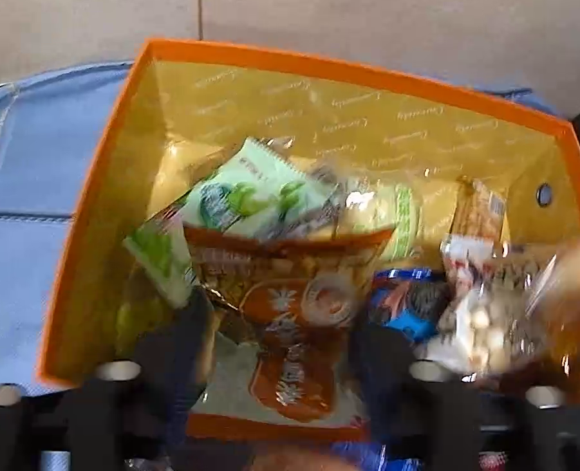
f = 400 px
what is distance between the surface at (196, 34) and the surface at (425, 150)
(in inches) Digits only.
8.7
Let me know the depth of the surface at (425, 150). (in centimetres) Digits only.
31.3
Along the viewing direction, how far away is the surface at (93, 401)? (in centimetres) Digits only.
6.6
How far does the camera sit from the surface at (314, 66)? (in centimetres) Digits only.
24.3
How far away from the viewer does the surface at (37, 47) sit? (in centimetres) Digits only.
29.1
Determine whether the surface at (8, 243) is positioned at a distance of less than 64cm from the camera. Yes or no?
yes
